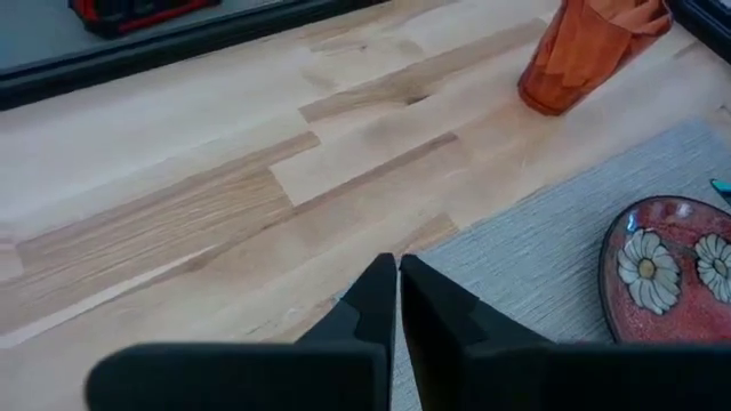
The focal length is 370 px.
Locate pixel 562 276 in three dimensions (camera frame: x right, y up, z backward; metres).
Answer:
(0.168, -0.059, -0.318)

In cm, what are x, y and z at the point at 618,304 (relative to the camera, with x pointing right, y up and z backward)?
(20.3, -7.8, -29.7)

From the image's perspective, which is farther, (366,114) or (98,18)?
(98,18)

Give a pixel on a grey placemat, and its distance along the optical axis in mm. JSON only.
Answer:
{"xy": [537, 257], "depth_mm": 322}

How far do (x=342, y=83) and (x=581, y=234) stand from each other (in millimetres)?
271

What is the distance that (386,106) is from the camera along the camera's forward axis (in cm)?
36.7

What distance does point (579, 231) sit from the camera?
13.48 inches

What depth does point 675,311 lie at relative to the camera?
1.012ft

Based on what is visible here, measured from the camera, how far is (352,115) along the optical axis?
354 mm

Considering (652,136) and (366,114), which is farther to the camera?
(652,136)

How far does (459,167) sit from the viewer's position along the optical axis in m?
0.350

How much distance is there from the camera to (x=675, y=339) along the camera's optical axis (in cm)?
29.7

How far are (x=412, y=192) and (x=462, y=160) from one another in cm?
6.5

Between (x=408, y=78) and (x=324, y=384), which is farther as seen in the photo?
(x=408, y=78)

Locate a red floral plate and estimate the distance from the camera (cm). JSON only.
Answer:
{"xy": [674, 274], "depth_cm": 32.5}

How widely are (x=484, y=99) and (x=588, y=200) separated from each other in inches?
5.78

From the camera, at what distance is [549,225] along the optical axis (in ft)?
1.114

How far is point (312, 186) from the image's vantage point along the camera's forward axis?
31.2 centimetres

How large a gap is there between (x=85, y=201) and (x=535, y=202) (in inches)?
14.78

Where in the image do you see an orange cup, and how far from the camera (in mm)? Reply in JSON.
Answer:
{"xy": [588, 51], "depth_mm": 332}

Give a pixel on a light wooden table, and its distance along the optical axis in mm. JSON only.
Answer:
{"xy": [207, 171], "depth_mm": 300}
